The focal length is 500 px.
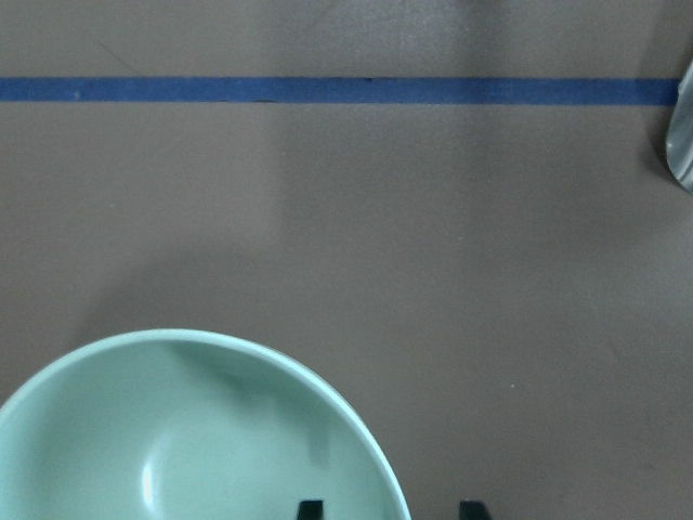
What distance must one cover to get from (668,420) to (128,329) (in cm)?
20.8

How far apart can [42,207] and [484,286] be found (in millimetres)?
179

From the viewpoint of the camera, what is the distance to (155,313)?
19.9 centimetres

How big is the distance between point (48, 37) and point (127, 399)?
0.491 feet

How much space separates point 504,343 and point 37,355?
7.29 inches

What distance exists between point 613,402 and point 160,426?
0.17m

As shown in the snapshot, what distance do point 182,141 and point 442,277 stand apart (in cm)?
11.5

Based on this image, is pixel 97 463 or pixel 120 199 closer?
pixel 97 463

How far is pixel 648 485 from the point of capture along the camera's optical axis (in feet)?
0.60

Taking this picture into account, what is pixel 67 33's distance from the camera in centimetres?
20.3

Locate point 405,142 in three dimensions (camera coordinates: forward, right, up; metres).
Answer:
(0.191, 0.022, 0.044)

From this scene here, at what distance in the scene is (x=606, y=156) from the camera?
0.18 m

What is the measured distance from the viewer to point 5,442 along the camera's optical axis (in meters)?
0.15

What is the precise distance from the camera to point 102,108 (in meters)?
0.20

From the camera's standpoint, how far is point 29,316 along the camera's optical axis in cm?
20.3

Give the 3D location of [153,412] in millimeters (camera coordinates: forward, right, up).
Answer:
(185, -72, -57)

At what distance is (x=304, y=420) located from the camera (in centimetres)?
18.9

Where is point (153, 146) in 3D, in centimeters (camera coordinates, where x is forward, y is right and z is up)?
(20.0, -7.8, 4.4)

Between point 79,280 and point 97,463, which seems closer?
point 97,463

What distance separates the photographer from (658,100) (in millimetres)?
183
